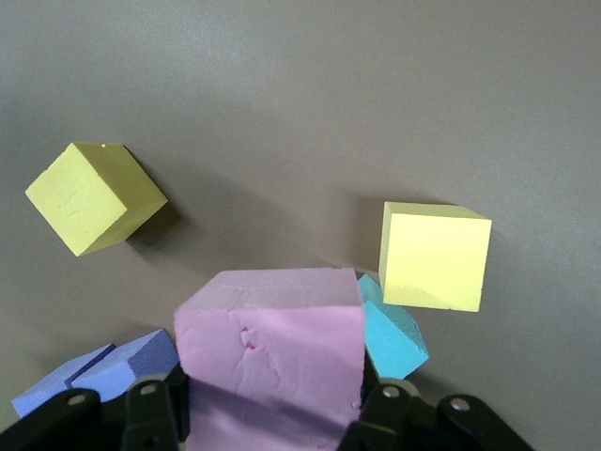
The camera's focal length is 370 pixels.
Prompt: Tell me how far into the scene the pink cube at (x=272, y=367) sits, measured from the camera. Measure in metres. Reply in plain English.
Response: The pink cube at (x=272, y=367) sits 0.116 metres from the camera.

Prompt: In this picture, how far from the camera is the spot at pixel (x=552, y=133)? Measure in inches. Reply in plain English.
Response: The spot at pixel (x=552, y=133) has a depth from the camera of 10.2 inches.

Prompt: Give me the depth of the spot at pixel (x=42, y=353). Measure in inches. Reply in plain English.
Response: The depth of the spot at pixel (x=42, y=353) is 14.5 inches.

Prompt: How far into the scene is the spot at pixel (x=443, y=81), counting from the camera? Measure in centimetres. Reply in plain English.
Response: The spot at pixel (x=443, y=81) is at a depth of 26.5 centimetres.

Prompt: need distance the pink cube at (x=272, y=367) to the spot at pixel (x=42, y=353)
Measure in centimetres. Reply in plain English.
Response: As the crow flies, the pink cube at (x=272, y=367) to the spot at pixel (x=42, y=353) is 36.8 centimetres.

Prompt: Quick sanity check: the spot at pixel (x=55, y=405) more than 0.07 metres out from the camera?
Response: yes

